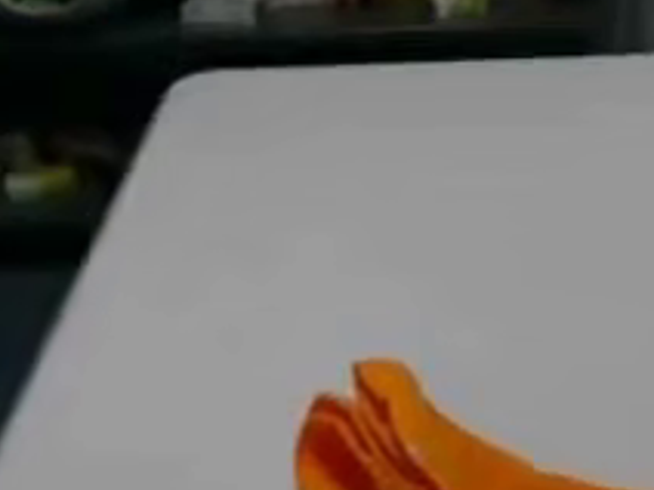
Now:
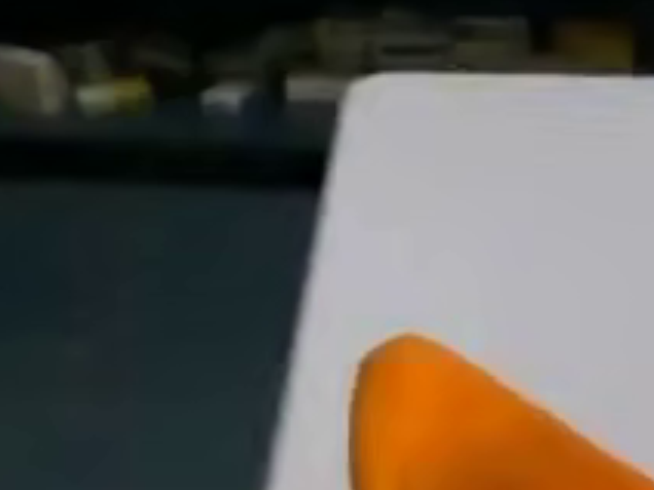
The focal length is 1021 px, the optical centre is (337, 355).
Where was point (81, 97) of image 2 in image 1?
[9, 185]
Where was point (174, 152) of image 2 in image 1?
hidden
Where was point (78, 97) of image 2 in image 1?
[6, 185]
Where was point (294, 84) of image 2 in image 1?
hidden
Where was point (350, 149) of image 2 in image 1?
[168, 131]
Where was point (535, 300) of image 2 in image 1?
[320, 236]
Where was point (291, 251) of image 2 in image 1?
hidden
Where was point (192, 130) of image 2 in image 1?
hidden
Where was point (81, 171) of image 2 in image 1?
[11, 258]
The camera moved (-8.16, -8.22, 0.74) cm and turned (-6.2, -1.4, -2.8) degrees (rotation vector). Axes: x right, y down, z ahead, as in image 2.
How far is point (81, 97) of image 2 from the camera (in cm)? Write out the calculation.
Same point in image 1: (9, 185)
Lens distortion: small
Corrected for the turn = (9, 185) rotated by (6.2, 1.4, 2.8) degrees = (40, 55)
Parallax in y = 55 - 97 = -42 px
Pixels from centre = 55 - 355 = -300 px
Depth = (focal length · move down - pixels from centre · move ahead) / parallax = (1021 · (-8.22) - (-300) · 0.74) / (-42) = (-8392.62 - (-222)) / (-42) = -8170.62 / (-42) = 194.5 cm
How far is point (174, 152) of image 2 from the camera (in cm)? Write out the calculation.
Same point in image 1: hidden, so can't triangulate
Depth ≈ 204.9 cm
